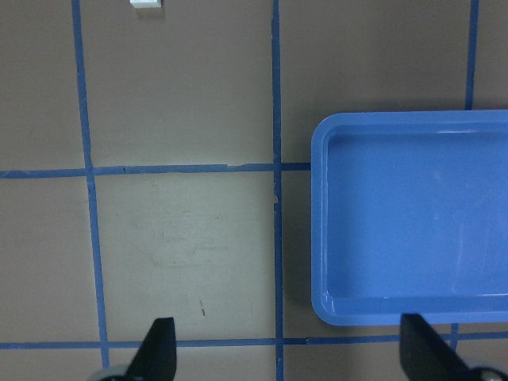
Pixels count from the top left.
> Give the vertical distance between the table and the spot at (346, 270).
0.0 cm.
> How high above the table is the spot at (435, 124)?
1.8 cm.
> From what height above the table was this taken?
42.6 cm.
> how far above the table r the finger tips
27.5 cm.
